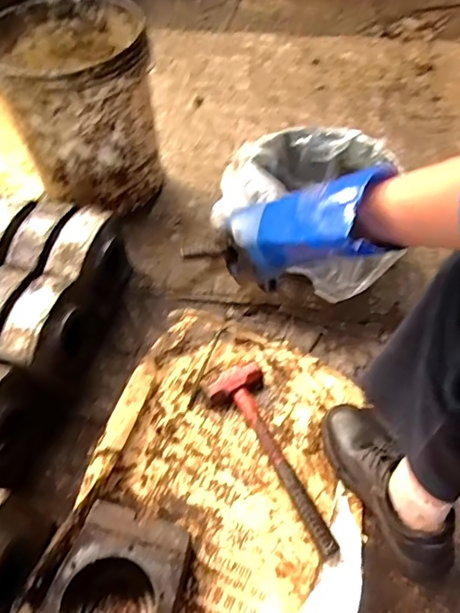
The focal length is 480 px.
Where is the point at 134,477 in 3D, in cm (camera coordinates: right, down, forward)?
(-14.9, 26.7, 75.0)

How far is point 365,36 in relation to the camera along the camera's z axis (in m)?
1.298

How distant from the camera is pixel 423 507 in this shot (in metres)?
0.605

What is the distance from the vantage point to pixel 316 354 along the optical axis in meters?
0.866

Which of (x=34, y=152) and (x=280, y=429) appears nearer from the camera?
(x=280, y=429)

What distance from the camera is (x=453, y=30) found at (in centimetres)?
126.7

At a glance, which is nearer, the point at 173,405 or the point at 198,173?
the point at 173,405

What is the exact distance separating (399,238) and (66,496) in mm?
646

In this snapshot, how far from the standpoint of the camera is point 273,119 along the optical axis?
119.7 centimetres

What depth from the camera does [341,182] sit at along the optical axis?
406mm

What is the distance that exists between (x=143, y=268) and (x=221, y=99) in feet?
1.823

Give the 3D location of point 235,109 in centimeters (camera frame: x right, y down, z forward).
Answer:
(1.5, -50.5, 121.9)

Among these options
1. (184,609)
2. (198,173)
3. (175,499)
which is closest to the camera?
(184,609)

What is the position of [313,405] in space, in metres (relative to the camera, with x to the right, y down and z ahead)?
(0.142, 0.168, 0.806)

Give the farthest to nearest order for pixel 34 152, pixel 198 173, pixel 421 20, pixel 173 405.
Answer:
pixel 421 20 > pixel 198 173 > pixel 34 152 > pixel 173 405

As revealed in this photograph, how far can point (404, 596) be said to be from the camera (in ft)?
2.181

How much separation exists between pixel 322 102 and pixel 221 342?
0.731 meters

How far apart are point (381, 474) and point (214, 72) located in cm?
110.2

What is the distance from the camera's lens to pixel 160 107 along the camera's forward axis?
121.0 centimetres

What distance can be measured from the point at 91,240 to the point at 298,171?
1.406 ft

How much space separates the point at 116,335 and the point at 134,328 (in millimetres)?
45

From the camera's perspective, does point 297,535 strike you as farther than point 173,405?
No

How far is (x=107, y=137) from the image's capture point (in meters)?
0.875
